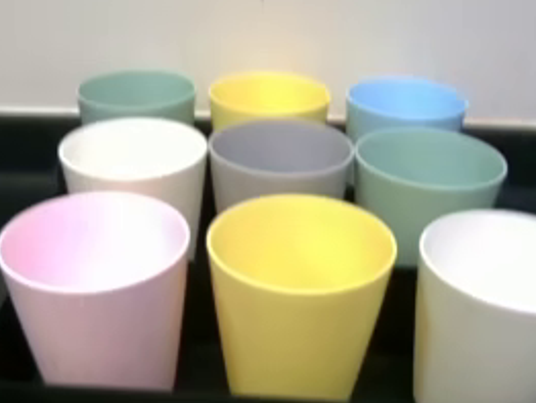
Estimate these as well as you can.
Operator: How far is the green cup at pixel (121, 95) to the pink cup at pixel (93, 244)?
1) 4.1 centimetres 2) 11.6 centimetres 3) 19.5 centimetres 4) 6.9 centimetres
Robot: 3) 19.5 centimetres
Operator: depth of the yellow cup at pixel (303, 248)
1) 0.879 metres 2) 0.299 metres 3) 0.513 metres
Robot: 2) 0.299 metres
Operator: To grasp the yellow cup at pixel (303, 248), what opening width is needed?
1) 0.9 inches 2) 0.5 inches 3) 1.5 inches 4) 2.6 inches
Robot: 4) 2.6 inches
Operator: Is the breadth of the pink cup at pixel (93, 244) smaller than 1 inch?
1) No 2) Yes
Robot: 1) No
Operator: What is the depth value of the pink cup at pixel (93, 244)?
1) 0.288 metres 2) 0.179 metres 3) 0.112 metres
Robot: 1) 0.288 metres
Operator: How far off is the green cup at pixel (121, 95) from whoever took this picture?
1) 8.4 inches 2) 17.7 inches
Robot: 2) 17.7 inches
